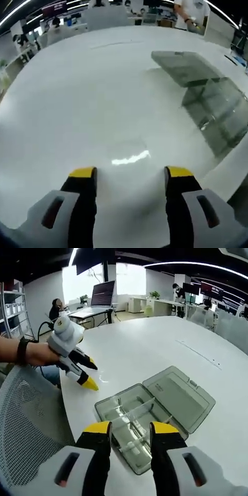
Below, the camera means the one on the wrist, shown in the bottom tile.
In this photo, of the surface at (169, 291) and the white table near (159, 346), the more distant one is the surface at (169, 291).
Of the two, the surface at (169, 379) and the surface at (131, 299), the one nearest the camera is the surface at (169, 379).
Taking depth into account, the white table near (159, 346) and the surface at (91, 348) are 1.1 feet apart.
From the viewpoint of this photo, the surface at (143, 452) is 0.6 feet away.
